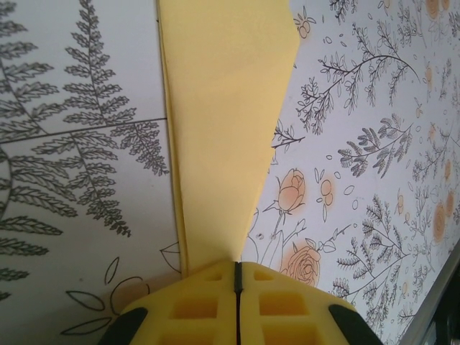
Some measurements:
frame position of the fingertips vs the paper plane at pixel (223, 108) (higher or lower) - lower
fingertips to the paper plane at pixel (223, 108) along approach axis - 2.0 centimeters
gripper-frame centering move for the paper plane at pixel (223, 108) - left by 0.5 centimeters, up by 5.1 centimeters
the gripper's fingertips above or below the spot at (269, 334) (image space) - above
